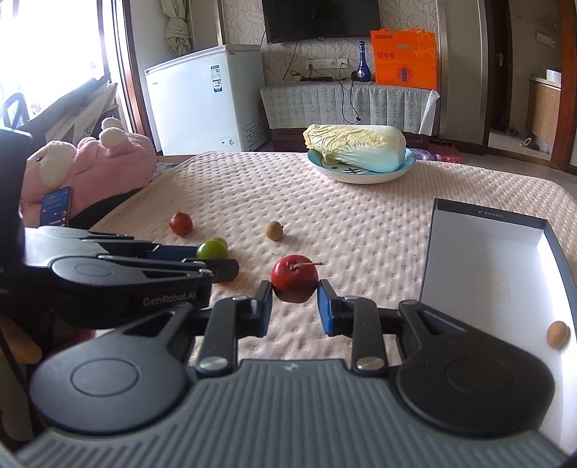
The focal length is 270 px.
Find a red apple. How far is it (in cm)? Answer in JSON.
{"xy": [293, 277], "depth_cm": 13.6}
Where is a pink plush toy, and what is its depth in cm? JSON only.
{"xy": [119, 163], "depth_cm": 43.8}
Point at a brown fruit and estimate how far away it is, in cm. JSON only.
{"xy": [273, 229], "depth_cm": 32.5}
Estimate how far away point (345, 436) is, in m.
0.04
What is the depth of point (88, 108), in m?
0.89
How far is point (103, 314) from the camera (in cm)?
8.5
